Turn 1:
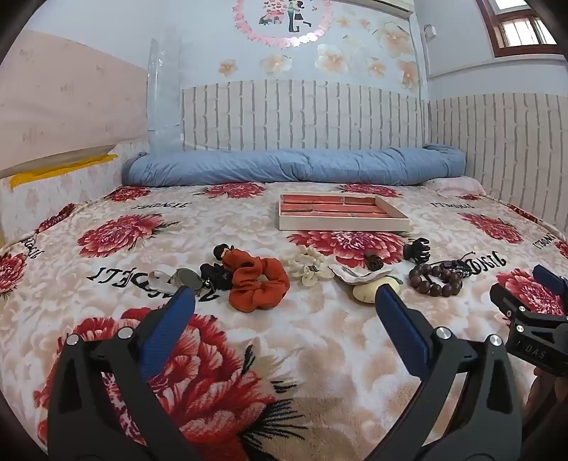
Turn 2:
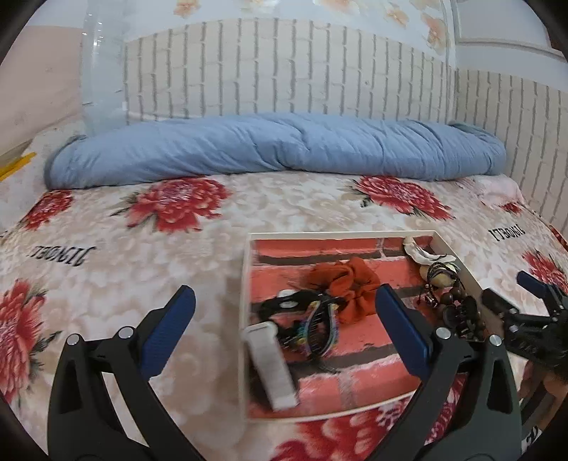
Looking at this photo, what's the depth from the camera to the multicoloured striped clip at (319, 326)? about 19.2 cm
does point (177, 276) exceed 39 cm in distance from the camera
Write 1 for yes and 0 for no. 0
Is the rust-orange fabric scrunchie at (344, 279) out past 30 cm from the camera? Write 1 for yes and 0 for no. 0
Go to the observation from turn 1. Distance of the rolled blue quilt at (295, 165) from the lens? about 100.7 cm
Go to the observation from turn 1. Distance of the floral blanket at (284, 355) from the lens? about 19.2 cm
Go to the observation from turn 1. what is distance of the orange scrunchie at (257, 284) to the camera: about 26.3 cm
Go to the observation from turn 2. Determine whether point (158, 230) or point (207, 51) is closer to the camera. point (158, 230)
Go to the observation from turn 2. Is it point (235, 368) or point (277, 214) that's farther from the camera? point (277, 214)
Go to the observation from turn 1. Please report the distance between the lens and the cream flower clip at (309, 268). about 32.2 cm
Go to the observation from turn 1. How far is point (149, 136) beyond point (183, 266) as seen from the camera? about 86.0 cm
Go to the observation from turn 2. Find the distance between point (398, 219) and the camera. about 40.9 cm
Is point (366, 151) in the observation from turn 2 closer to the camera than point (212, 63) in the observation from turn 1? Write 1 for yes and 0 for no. 1
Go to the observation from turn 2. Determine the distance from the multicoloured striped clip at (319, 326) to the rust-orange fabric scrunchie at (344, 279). about 5.9 cm
